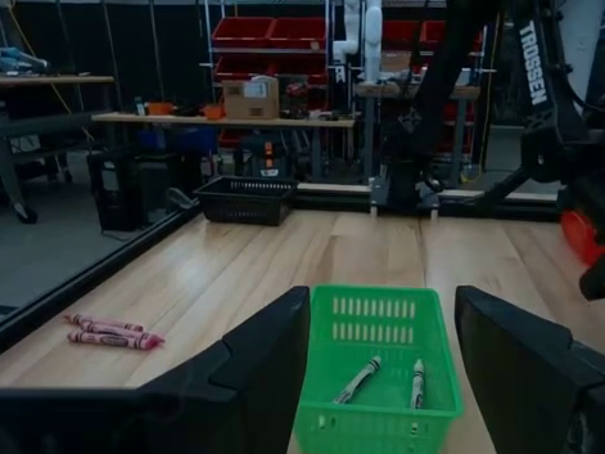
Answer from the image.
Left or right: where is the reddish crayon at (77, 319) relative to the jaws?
left
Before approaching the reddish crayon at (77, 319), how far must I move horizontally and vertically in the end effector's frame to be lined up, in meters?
left 0.286, down 0.163
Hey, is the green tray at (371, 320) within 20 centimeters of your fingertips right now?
No
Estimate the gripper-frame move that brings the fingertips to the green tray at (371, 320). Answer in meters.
right 0.006, down 0.145, forward 0.231
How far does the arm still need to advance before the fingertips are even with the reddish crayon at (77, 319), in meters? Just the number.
0.260
